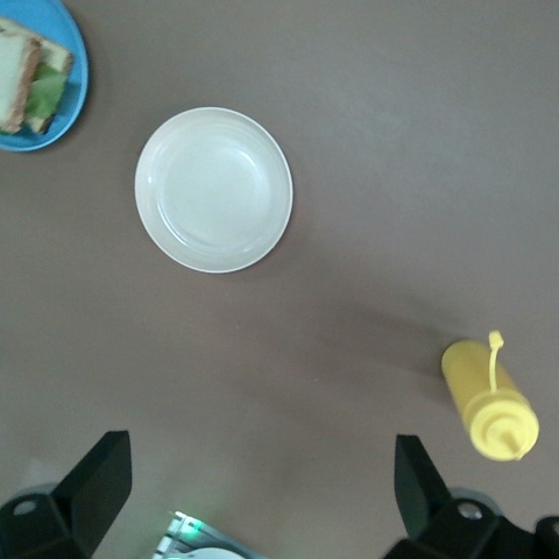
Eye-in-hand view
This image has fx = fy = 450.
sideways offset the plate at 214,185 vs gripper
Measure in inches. Should be 3.4 in to the left.
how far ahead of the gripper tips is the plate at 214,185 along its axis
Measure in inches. 16.5 in.
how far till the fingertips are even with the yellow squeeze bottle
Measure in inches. Looks like 9.2 in.
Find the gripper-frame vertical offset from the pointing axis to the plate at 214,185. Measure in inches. Move 5.2 in up.
